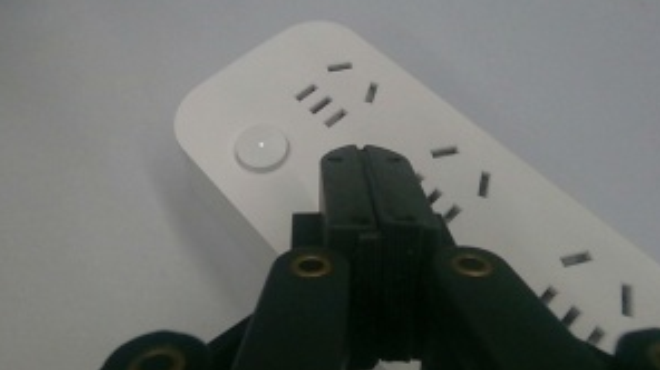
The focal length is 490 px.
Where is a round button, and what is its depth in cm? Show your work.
Pixel: (259, 143)
Opposite edges: (235, 148), (288, 148)
Span in pixels = 288 - 235 = 53 px
Real span: about 1.5 cm
Depth = focal length * real span / span in pixels = 490 * 1.5 / 53 = 13.9 cm
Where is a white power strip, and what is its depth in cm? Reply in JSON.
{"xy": [315, 94], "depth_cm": 14.6}
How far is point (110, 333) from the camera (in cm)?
14.0
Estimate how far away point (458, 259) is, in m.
0.070
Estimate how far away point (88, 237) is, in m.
0.156
